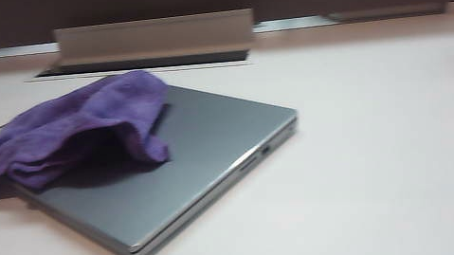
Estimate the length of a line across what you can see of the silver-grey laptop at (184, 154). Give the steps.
Real size: about 22.8 cm
Opposite edges: (72, 227), (263, 104)
Size in pixels = sqrt((263 - 72)^2 + (227 - 104)^2) = 227 px
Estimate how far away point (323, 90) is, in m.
0.524
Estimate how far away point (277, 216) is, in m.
0.339
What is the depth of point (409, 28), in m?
0.663
